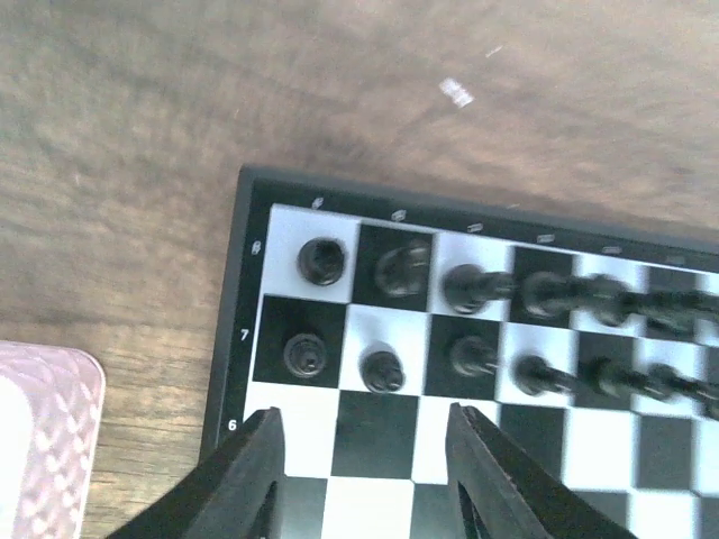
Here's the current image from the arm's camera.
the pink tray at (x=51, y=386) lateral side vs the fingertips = Left
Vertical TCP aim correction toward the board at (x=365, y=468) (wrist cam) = Down
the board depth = 16.1 centimeters
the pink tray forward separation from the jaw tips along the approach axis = 2.8 centimeters
